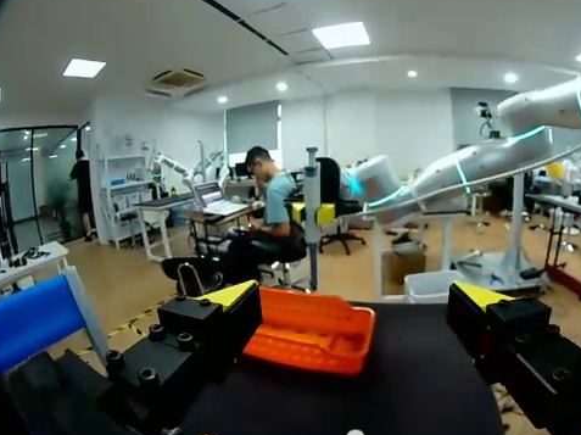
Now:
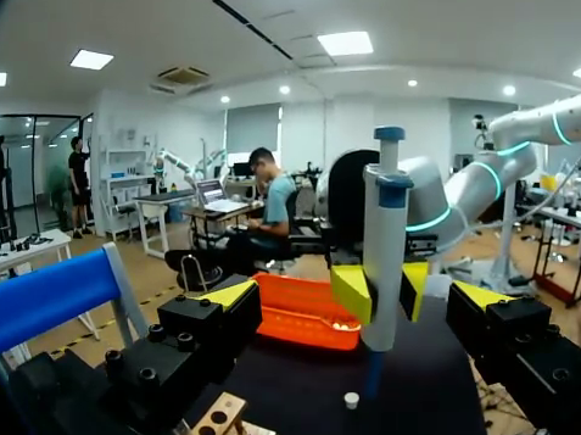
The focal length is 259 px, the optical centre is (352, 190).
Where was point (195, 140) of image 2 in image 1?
[193, 143]
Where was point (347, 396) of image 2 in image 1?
[350, 434]
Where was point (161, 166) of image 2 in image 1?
[158, 171]
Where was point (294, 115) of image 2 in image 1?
[293, 112]
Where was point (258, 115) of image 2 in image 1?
[257, 113]
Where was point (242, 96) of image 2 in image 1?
[240, 96]
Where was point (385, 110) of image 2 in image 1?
[386, 102]
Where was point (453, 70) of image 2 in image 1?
[453, 58]
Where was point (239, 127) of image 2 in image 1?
[239, 127]
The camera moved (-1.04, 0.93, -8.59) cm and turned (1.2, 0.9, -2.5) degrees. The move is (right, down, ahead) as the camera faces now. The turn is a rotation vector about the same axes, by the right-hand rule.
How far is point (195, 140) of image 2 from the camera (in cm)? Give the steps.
Match in image 1: (193, 143)
Lens distortion: too large to triangulate
Depth ~ 505.9 cm
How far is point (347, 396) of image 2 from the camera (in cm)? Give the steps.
Match in image 1: (350, 434)
Lens distortion: too large to triangulate
Depth ~ 30.8 cm
